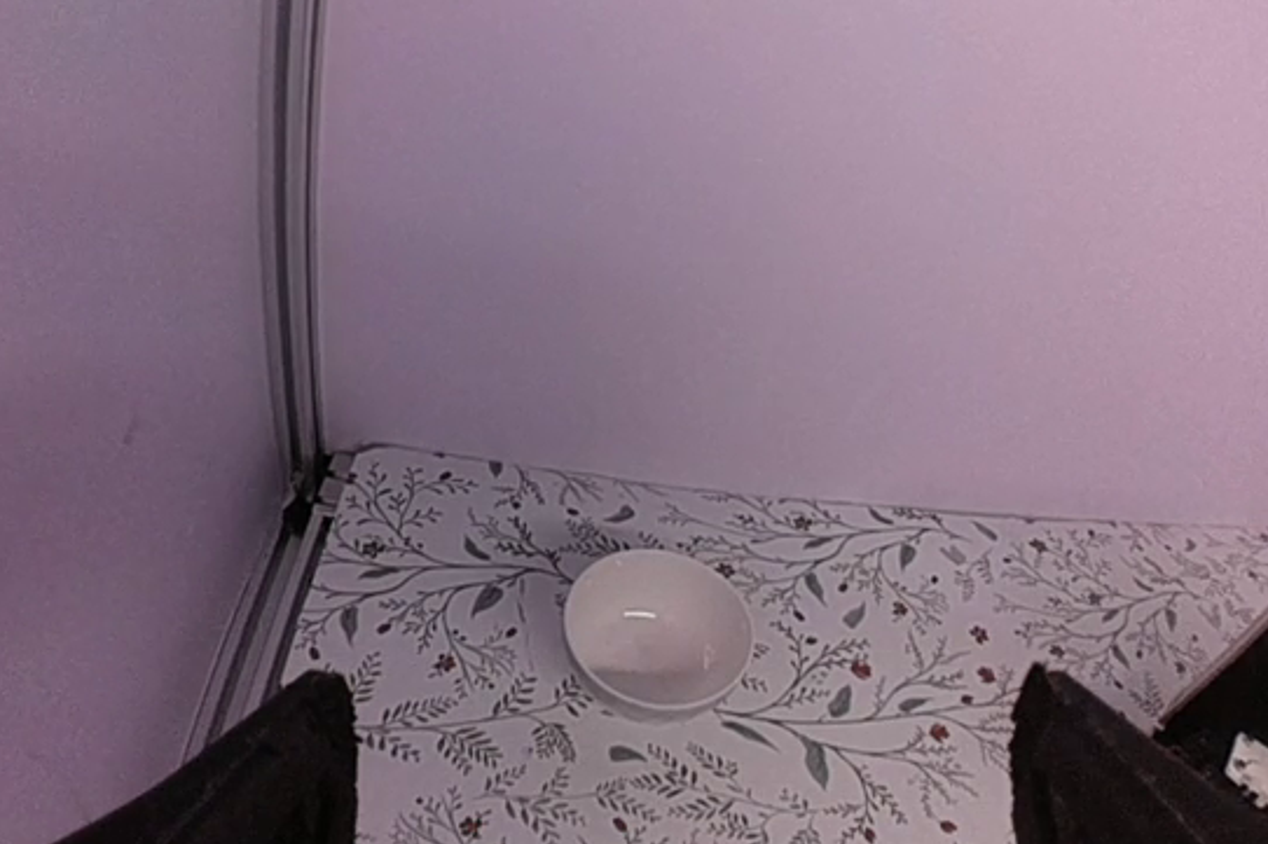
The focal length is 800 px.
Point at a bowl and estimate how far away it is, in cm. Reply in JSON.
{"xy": [658, 637], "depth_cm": 48.9}
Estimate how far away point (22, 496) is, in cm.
24.1
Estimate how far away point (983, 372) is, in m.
0.61
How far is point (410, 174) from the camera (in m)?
0.50
